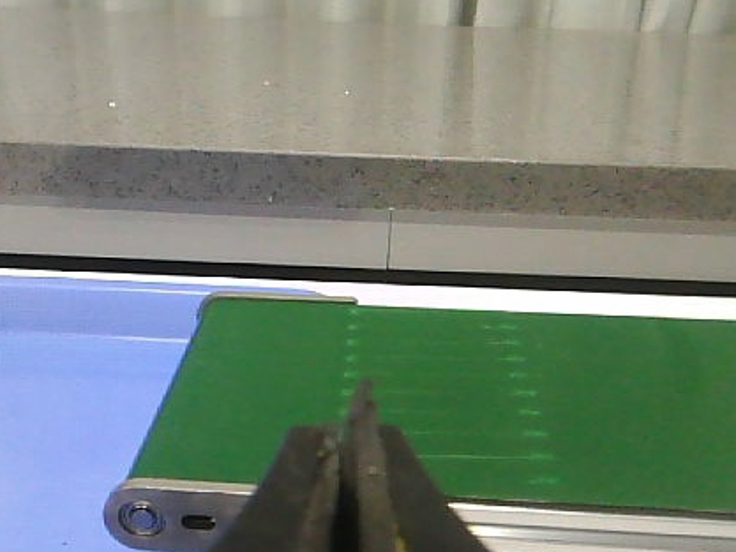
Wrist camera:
Find the depth of the surface at (405, 522).
Answer:
About 3.5in.
In this picture, how far from the camera is the surface at (558, 191)?
Answer:
About 23.5in.
Which lies at a shorter distance from the camera: the surface at (475, 320) or the surface at (163, 522)?
Answer:
The surface at (163, 522).
